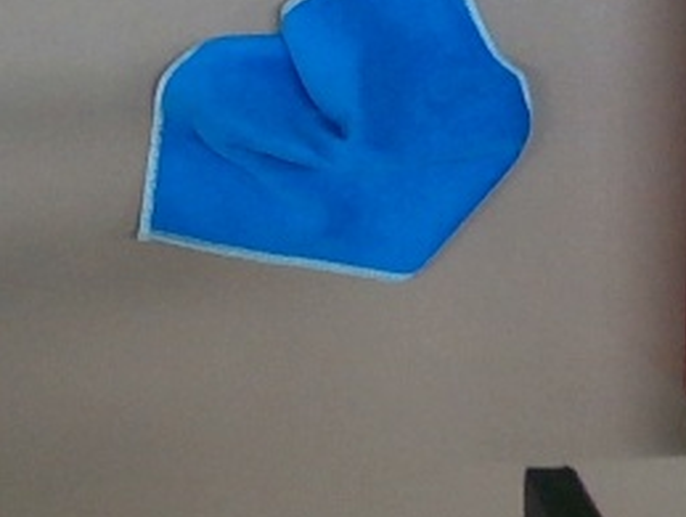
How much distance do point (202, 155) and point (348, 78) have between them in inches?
4.00

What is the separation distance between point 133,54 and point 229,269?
0.472 ft

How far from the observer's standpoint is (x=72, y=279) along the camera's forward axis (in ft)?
2.094

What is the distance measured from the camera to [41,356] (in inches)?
25.71

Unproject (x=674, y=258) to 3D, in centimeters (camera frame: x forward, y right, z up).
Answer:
(64.0, 20.1, 0.2)

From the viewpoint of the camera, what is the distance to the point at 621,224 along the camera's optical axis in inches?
24.94

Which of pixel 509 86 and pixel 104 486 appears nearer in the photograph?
pixel 509 86

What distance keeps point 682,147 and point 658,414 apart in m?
0.172

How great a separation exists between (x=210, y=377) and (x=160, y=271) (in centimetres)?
7.6

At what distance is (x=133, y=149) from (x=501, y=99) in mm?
221

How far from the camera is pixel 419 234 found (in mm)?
627

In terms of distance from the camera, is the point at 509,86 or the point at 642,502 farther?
the point at 642,502

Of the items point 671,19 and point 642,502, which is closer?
point 671,19

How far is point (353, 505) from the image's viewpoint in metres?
0.688

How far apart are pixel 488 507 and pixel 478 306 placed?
136mm

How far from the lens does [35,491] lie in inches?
26.83

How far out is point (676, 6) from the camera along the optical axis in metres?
0.594

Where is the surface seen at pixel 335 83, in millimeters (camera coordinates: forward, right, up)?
(576, -5, 100)

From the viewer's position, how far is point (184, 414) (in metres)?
0.667

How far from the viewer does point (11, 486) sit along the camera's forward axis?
0.680 meters

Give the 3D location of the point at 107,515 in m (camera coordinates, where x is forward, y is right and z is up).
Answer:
(0.688, -0.154, -0.165)
